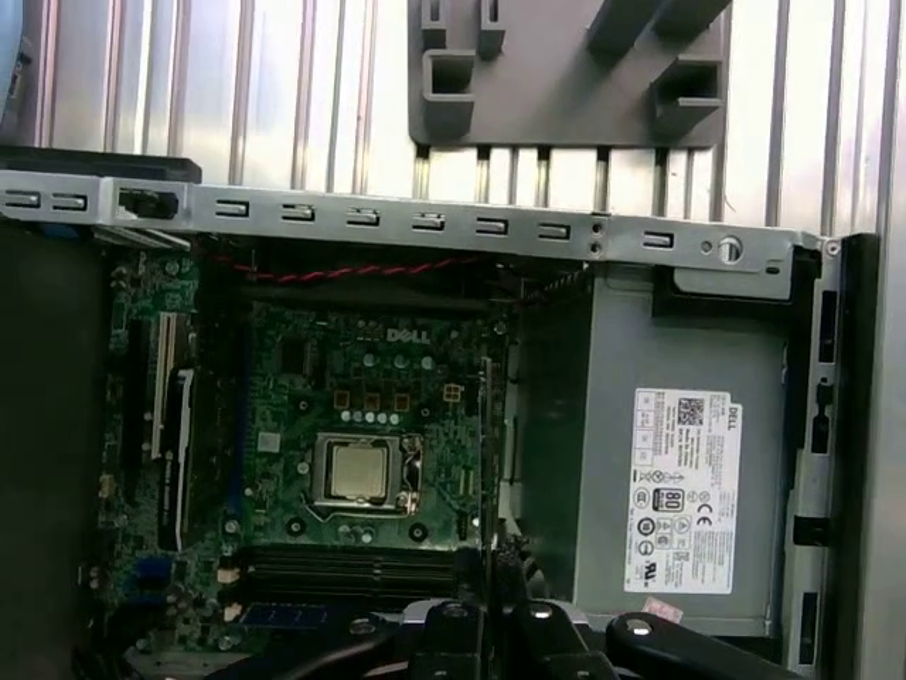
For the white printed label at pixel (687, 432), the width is 42 mm.
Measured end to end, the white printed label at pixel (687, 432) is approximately 77 mm.
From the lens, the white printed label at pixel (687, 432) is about 214 mm away.
